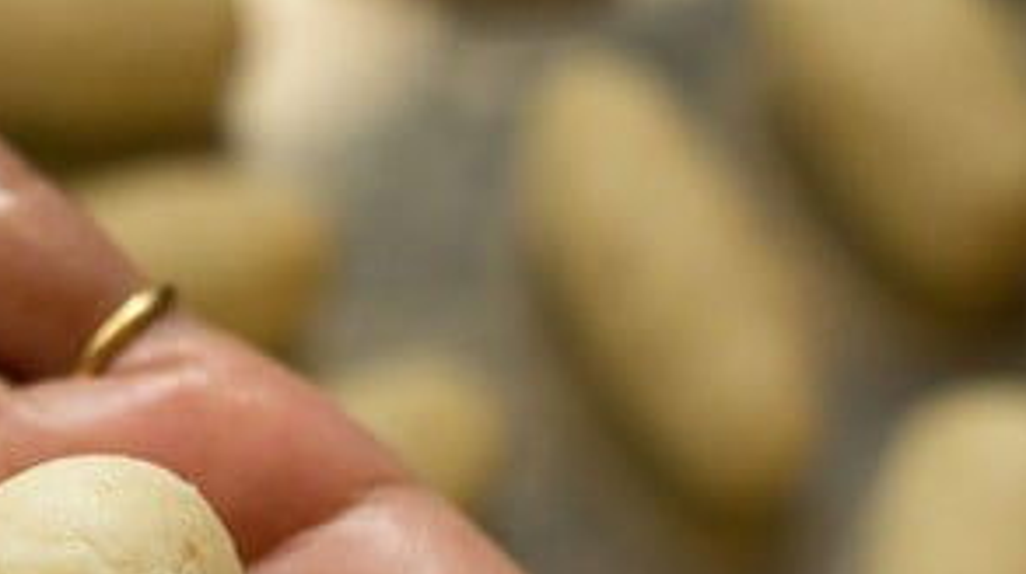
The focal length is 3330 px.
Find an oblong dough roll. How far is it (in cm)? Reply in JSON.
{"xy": [670, 285], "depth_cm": 40.8}
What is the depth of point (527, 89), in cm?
44.8
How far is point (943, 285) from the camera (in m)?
0.43
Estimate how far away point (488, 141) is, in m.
0.44
